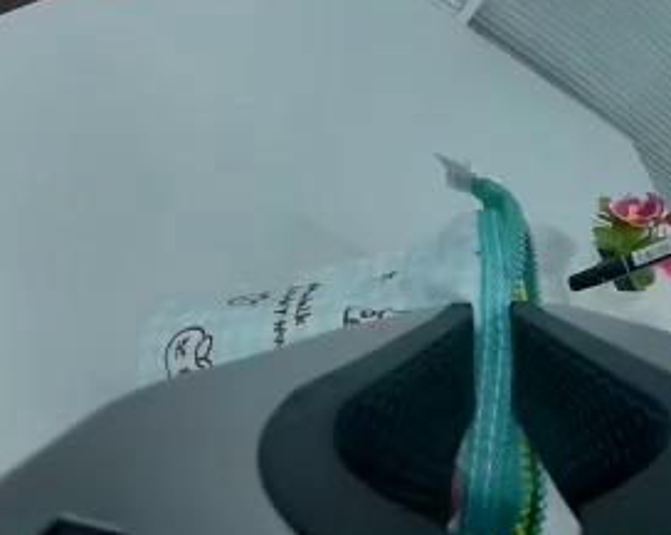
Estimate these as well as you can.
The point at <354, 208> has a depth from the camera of 0.347 m.
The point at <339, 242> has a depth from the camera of 0.323 m.
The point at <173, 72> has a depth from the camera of 0.341 m.
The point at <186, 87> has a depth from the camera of 0.340 m.
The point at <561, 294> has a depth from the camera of 0.369 m.
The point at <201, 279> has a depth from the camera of 0.273 m.
